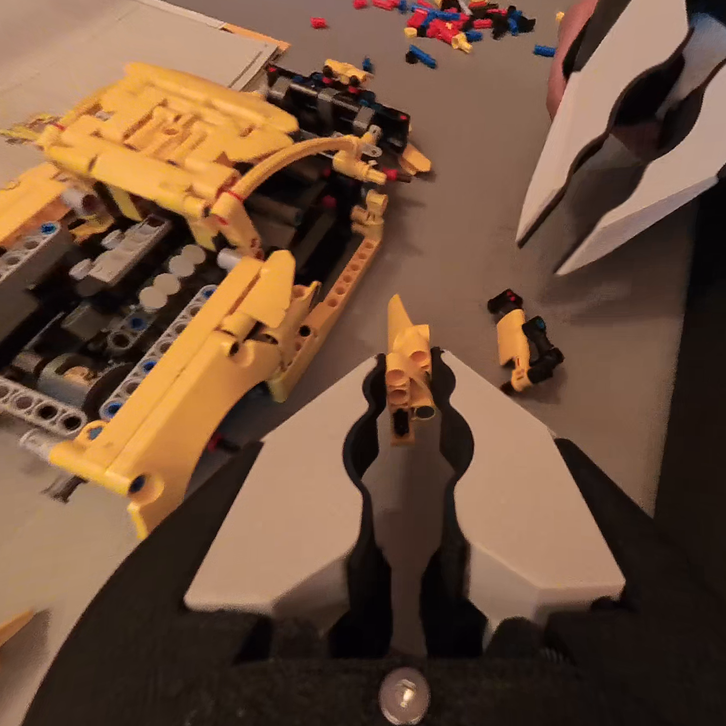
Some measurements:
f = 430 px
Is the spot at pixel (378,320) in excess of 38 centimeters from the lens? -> no
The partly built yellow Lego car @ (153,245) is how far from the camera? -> Roughly 16.8 centimeters from the viewpoint.
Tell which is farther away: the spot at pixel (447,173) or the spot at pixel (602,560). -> That's the spot at pixel (447,173).
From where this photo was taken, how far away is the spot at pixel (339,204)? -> Depth: 21.6 centimeters.
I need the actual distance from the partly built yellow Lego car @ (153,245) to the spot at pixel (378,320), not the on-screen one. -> 9.3 centimeters
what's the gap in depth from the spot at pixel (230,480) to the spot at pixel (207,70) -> 21.5 centimeters behind.
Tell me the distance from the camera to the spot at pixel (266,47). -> Depth: 31.4 centimeters.
